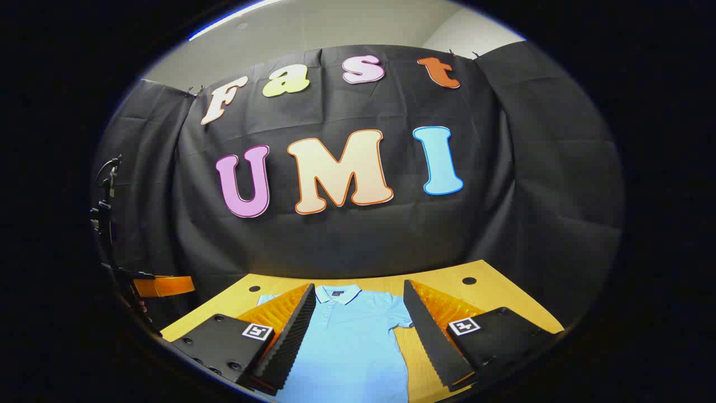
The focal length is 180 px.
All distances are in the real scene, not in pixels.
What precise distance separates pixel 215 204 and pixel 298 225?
0.416 meters

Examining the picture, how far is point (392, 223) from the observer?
0.637 metres

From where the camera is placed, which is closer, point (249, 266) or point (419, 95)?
point (419, 95)

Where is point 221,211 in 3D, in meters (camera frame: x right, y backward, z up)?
(-0.594, -0.606, -0.024)

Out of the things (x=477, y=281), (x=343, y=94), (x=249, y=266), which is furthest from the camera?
(x=249, y=266)

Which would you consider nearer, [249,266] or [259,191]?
[259,191]

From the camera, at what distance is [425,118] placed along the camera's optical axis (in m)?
0.617

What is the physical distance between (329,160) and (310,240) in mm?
341

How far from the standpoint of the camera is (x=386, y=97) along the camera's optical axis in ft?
2.001

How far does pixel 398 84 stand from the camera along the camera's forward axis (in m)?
0.605

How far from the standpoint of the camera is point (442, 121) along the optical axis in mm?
618

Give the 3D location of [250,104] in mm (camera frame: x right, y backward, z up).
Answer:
(-489, -573, 524)

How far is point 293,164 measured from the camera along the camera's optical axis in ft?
2.008

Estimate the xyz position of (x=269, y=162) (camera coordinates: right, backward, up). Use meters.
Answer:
(-0.340, -0.603, 0.189)

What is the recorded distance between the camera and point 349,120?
61.3cm

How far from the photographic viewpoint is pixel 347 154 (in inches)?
24.36

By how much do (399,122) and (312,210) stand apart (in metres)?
0.502

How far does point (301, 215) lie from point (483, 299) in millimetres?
719

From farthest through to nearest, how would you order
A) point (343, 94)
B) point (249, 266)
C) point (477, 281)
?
1. point (249, 266)
2. point (343, 94)
3. point (477, 281)

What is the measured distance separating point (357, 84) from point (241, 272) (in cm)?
111.5

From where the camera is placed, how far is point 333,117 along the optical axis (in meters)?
0.610

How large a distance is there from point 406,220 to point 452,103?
649 millimetres

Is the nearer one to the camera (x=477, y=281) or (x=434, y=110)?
(x=477, y=281)
